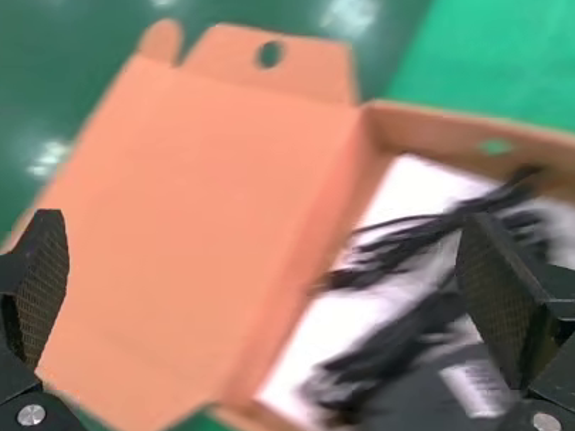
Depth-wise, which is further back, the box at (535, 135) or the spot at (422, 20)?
spot at (422, 20)
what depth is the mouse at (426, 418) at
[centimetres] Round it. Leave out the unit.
37
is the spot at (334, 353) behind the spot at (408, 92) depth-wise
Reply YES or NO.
NO.
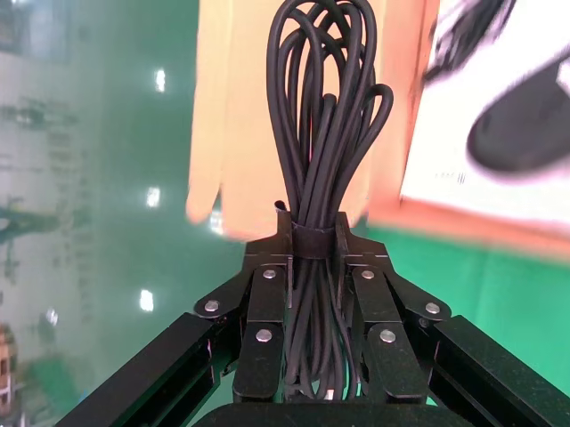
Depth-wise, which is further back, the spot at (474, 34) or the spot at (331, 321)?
spot at (474, 34)
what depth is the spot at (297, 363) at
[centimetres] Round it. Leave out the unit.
15
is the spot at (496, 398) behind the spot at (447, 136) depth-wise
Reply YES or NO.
NO.
